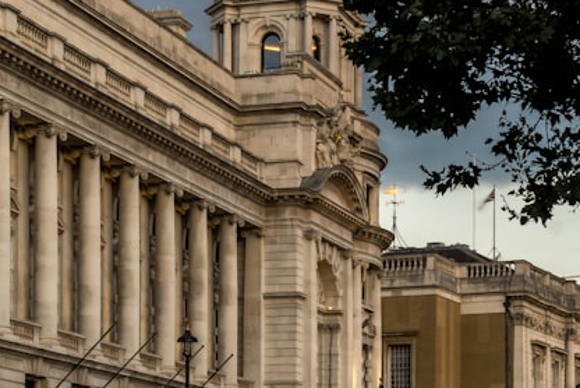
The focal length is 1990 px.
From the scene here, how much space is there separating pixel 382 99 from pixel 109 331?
56.4 metres

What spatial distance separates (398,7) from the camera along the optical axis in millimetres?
24485

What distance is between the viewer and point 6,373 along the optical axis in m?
70.0

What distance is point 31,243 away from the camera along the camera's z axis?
2960 inches

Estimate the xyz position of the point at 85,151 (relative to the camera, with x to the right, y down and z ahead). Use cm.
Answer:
(-811, -169, 7924)

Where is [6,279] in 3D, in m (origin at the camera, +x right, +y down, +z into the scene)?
(-10.05, 3.04, 70.73)

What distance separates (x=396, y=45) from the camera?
23200 millimetres

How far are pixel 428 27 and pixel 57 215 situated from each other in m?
54.5

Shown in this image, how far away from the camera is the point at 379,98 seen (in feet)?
79.2

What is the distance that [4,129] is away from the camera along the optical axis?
71220 millimetres

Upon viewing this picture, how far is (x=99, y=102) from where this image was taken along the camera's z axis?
78.7 m

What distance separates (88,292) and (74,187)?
442 centimetres

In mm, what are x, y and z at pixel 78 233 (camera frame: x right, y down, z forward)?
(-8399, 1581, 79343)

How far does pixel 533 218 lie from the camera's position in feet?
77.1

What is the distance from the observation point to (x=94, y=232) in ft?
259
